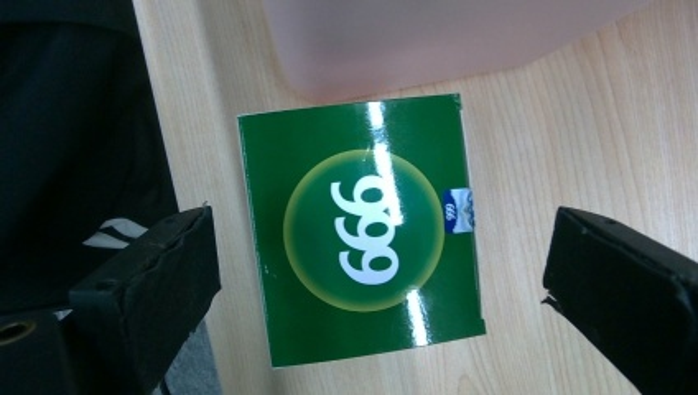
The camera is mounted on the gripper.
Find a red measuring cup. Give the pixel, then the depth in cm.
Not in view
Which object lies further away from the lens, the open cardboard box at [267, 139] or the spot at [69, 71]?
Not in this picture
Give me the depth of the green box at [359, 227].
12.1 centimeters
